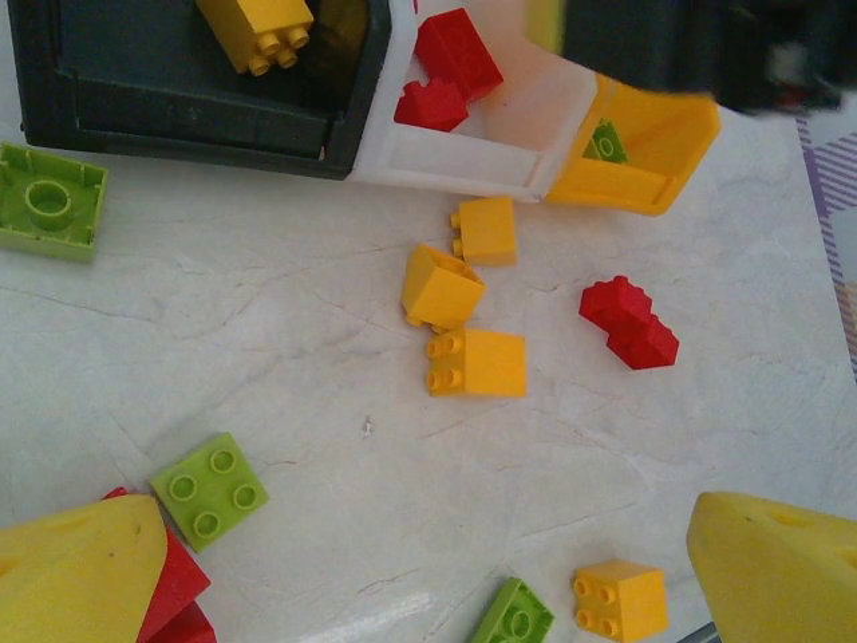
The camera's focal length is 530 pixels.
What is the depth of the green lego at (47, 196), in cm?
18.6
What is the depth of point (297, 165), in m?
0.224
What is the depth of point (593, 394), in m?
0.340
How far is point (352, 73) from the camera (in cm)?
21.2
